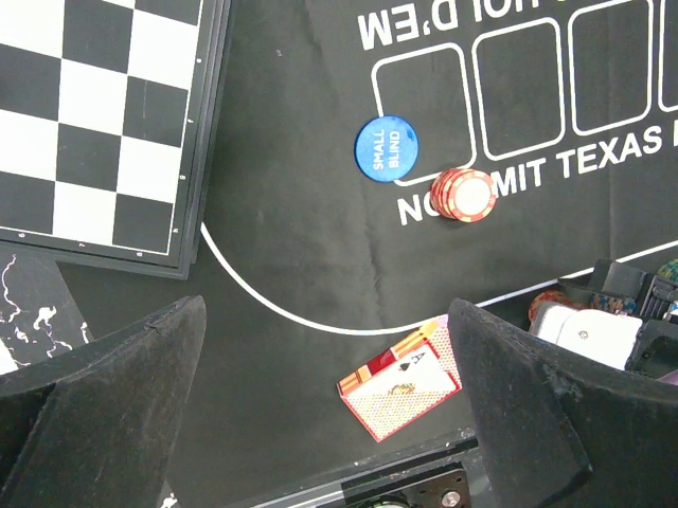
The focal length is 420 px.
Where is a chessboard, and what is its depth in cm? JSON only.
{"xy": [85, 116], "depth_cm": 24.6}
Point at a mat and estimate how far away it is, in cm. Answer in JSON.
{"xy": [286, 212], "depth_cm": 32.1}
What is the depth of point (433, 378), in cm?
36.6
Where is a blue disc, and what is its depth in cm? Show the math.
Location: (387, 145)
Opposite edges: (386, 115), (386, 182)
Span in the image = 182 - 115 = 67 px
Physical span ~ 4.9 cm
Depth = focal length * physical span / span in the image = 420 * 4.9 / 67 = 30.7 cm
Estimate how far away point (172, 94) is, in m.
0.250
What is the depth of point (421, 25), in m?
0.296
